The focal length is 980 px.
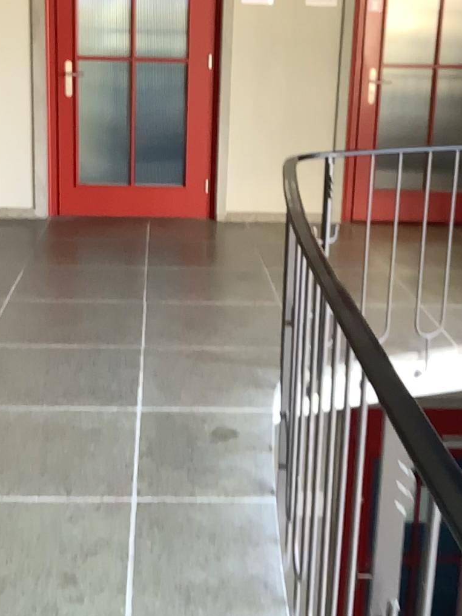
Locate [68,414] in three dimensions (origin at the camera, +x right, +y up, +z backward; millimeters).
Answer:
(-586, -385, -3535)

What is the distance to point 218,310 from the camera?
474 centimetres

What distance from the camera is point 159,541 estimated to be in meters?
2.73

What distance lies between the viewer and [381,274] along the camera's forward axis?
447cm

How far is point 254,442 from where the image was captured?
337cm

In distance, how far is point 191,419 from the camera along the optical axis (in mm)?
3547

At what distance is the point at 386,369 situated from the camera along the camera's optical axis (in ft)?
5.16

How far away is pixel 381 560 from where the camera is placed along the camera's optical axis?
4.90 ft

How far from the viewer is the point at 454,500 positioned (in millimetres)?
1219

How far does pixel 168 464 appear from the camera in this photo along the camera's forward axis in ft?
10.5
